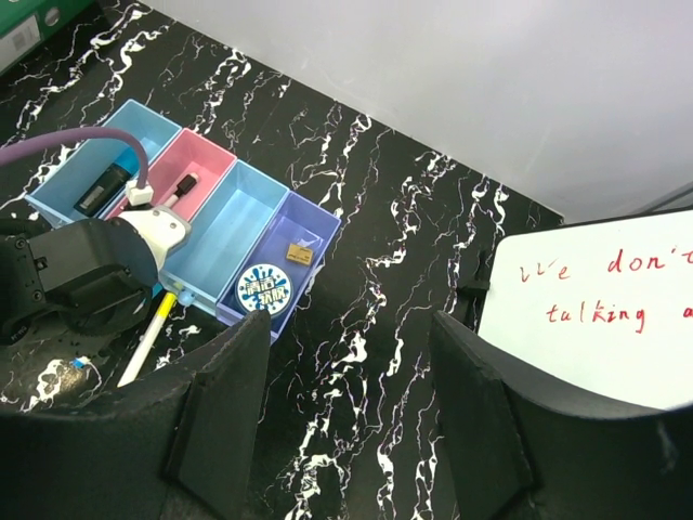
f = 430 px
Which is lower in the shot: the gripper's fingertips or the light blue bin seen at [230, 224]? The gripper's fingertips
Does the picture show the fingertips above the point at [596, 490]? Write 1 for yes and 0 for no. 1
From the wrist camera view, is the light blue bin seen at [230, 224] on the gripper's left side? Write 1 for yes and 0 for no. 1
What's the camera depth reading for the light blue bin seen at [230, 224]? Roughly 559 mm
